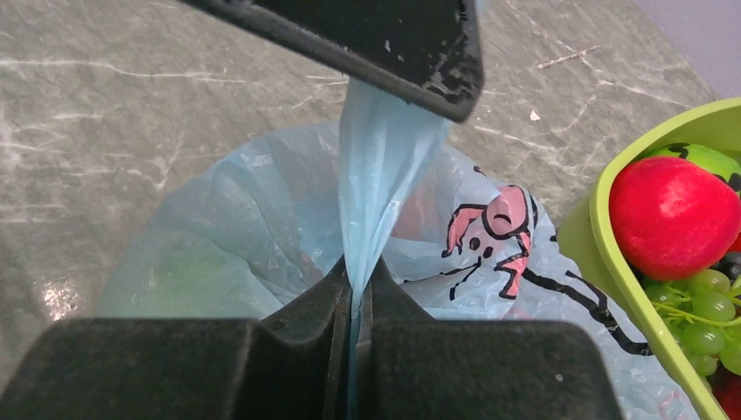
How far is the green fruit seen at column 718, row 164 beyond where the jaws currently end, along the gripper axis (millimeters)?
117 millimeters.
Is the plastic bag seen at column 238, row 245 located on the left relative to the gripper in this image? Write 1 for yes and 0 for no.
1
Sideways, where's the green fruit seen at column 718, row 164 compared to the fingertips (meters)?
0.251 meters right.
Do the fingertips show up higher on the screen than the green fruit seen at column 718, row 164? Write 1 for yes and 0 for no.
0.
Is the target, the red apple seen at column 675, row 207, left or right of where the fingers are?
Right.
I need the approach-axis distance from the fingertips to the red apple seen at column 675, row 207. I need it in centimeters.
6.1 centimeters.
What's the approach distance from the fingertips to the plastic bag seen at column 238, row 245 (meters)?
0.009 meters.
